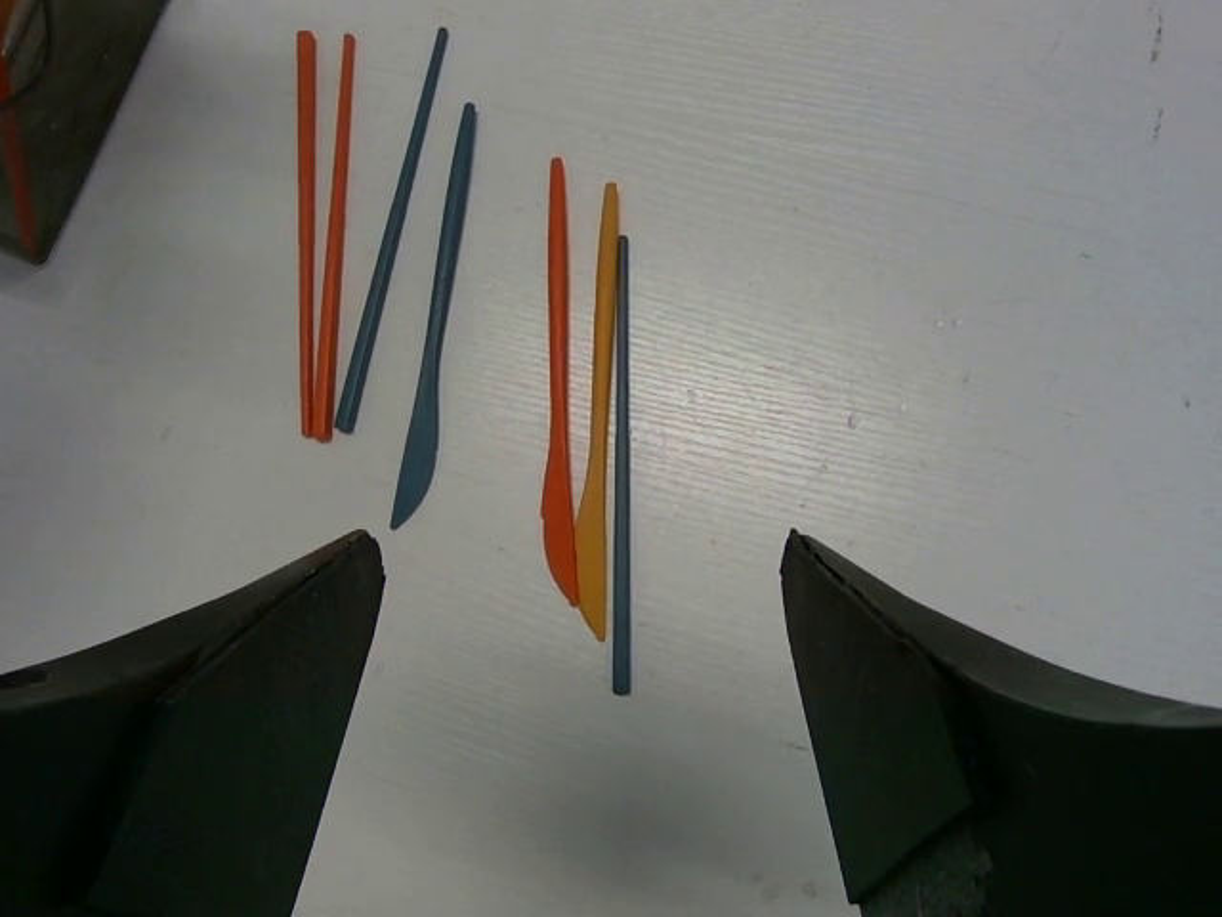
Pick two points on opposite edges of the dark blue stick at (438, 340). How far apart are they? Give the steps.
Physical size ≈ 17.5 cm
Endpoints: (408, 519), (475, 127)
Apparent size = √((475 − 408)² + (519 − 127)²) = 398 px
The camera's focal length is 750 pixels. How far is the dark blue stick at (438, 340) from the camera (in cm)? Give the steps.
Depth = focal length × physical size ÷ apparent size = 750 × 17.5 ÷ 398 = 33.0 cm
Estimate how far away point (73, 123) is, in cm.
33.7
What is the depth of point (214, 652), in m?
0.09
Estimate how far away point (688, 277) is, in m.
0.31
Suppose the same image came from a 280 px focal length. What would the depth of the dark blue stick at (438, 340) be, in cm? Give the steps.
Depth = focal length × physical size ÷ apparent size = 280 × 17.5 ÷ 398 = 12.3 cm
